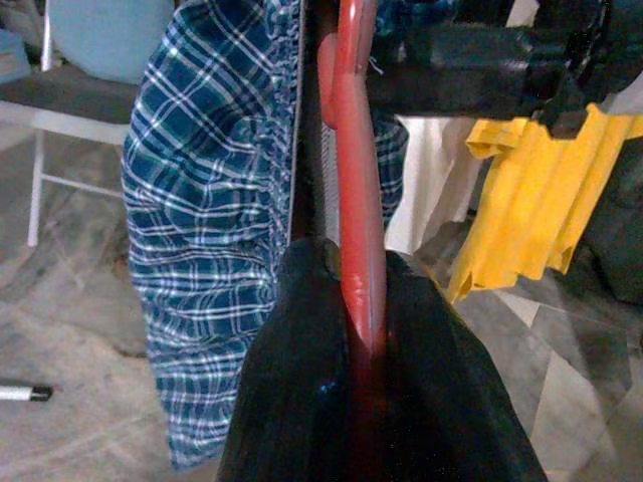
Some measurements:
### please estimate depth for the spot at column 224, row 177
0.188 metres

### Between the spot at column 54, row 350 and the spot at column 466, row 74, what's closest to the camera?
the spot at column 466, row 74

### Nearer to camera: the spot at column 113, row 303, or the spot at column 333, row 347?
the spot at column 333, row 347

